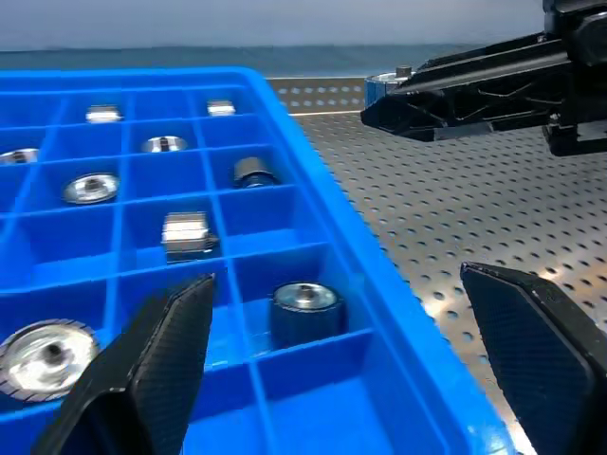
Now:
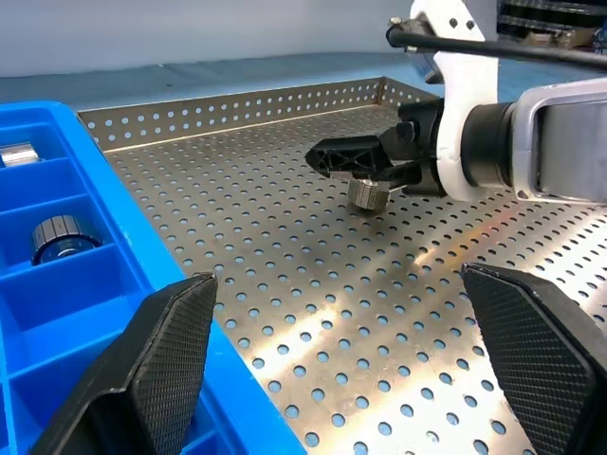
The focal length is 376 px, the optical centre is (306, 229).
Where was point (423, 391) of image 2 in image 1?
hidden
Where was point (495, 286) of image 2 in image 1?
on the gripper
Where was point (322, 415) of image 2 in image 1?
[470, 353]
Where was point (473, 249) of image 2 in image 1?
out of view
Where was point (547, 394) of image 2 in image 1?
on the gripper
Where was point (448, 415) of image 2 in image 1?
hidden
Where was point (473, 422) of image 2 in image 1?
hidden
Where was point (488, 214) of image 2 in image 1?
out of view
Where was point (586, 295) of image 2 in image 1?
out of view
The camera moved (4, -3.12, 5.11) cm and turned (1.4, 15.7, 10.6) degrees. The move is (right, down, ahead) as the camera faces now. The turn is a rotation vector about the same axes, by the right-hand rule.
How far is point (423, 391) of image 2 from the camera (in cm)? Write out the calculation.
In image 1: hidden, so can't triangulate
Depth by eye ≈ 21.9 cm
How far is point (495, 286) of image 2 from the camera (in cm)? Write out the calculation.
In image 1: it moves with the camera, so can't triangulate
Depth by eye ≈ 8.8 cm
